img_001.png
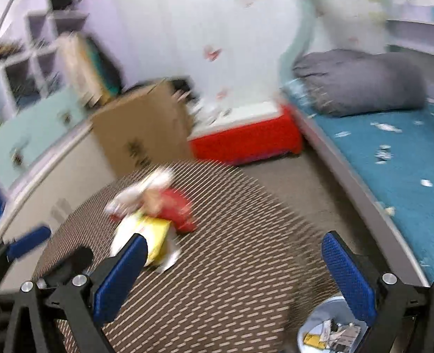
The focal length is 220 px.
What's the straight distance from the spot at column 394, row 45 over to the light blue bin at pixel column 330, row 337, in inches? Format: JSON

{"estimate_in": 88.4}

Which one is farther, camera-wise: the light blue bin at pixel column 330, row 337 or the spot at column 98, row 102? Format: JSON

{"estimate": "spot at column 98, row 102"}

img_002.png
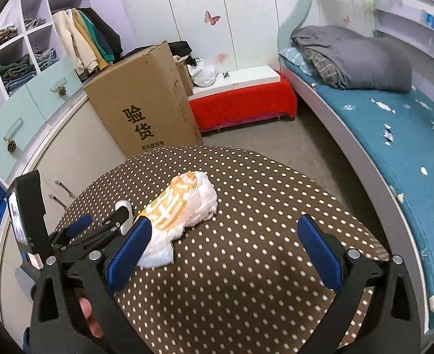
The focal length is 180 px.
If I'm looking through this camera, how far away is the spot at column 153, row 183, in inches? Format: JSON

{"estimate_in": 10.5}

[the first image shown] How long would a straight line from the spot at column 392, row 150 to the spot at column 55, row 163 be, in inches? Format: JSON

{"estimate_in": 60.8}

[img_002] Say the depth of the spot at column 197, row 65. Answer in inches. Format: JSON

{"estimate_in": 44.6}

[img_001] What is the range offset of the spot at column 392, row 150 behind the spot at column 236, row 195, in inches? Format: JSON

{"estimate_in": 13.6}

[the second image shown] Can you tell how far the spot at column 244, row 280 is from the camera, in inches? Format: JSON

{"estimate_in": 6.2}

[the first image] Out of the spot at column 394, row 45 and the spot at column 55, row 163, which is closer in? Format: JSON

{"estimate": "spot at column 55, row 163"}

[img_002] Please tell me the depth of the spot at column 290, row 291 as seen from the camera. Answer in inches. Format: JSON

{"estimate_in": 5.4}

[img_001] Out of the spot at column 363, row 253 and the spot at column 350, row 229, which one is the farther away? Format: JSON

{"estimate": "spot at column 350, row 229"}

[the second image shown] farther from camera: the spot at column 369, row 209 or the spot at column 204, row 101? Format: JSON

{"estimate": "spot at column 204, row 101"}

